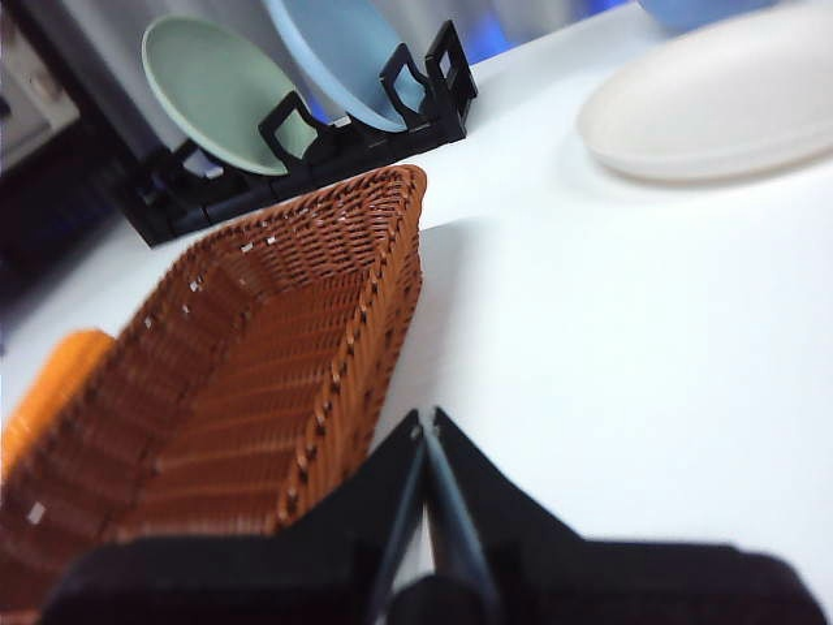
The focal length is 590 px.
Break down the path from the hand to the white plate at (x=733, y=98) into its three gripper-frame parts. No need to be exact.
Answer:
Right: 20 centimeters / up: 6 centimeters / forward: 31 centimeters
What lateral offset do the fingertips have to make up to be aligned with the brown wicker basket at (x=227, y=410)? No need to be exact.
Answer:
Left: 12 centimeters
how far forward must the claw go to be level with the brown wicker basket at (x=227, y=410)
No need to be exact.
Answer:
20 centimeters
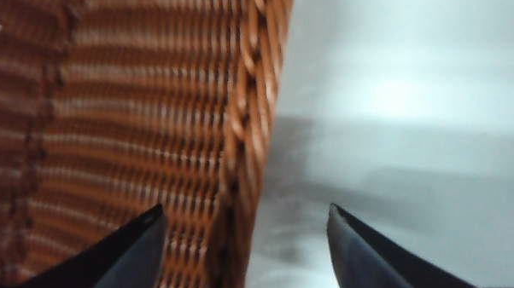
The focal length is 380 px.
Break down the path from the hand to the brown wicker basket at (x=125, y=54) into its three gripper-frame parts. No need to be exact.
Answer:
Left: 7 centimeters / up: 4 centimeters / forward: 12 centimeters
